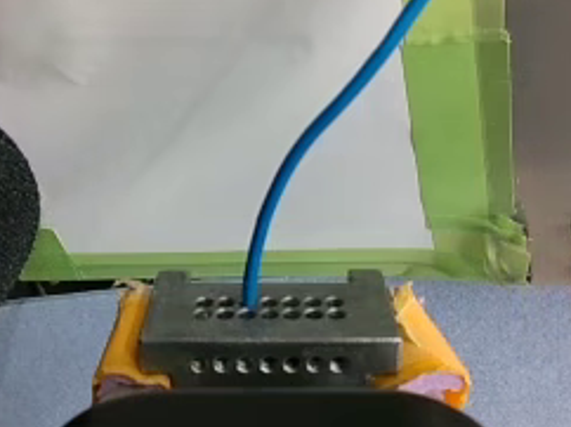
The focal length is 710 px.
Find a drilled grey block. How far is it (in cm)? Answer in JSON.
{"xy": [319, 340], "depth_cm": 11.8}
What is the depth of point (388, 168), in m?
0.358
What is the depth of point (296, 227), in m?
0.409
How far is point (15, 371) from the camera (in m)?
0.525
